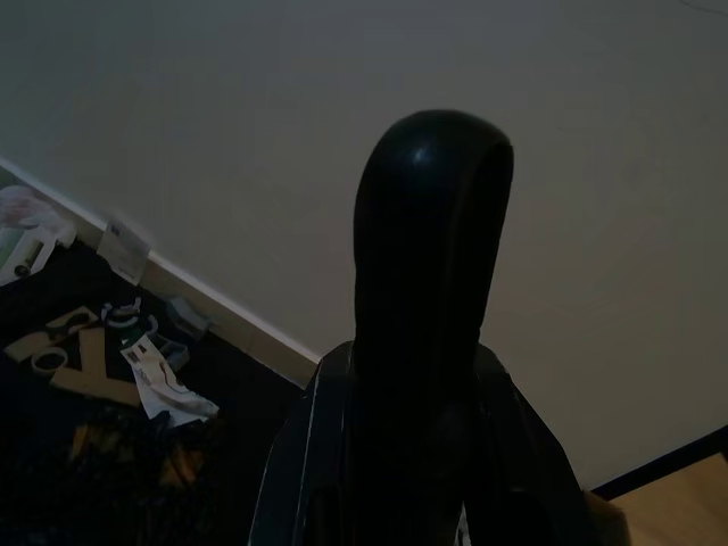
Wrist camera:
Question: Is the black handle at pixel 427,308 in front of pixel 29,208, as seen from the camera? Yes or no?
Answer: Yes

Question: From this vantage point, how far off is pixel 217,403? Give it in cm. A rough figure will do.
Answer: 75 cm

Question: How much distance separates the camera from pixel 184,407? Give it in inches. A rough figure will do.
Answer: 28 in

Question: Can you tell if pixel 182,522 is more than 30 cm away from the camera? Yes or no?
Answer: Yes

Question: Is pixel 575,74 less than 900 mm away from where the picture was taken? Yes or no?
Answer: Yes

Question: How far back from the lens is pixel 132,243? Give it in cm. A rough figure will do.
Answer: 78 cm

